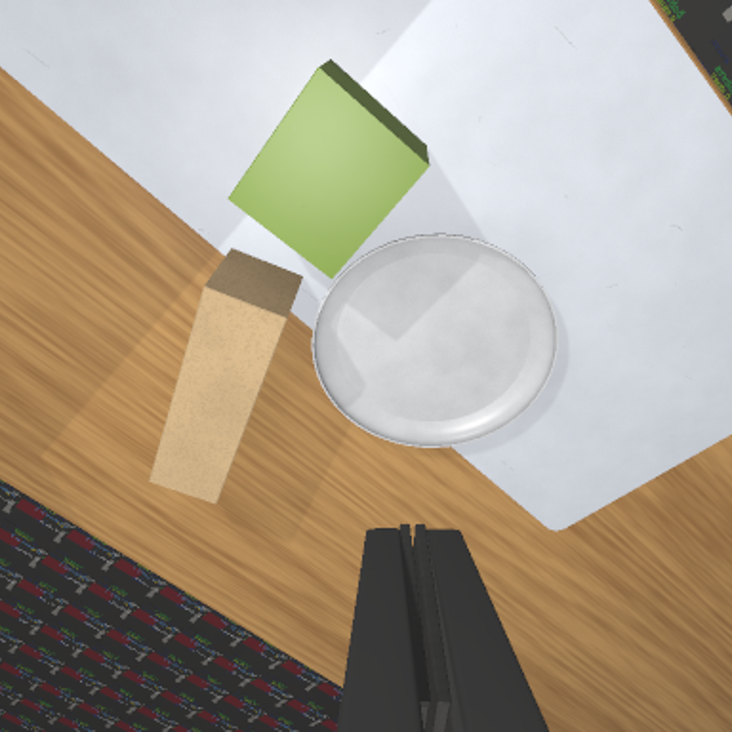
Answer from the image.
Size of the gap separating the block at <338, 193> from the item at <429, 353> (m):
0.011
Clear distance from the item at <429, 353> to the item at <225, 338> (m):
0.017
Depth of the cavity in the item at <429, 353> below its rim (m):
0.012
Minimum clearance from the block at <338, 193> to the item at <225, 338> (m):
0.033
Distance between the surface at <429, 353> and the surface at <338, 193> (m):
0.151
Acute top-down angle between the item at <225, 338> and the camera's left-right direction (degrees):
68
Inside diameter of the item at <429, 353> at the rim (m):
0.167
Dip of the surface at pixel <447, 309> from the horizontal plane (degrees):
0
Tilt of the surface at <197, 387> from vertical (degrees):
90
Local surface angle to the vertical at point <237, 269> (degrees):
0
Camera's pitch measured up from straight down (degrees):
32
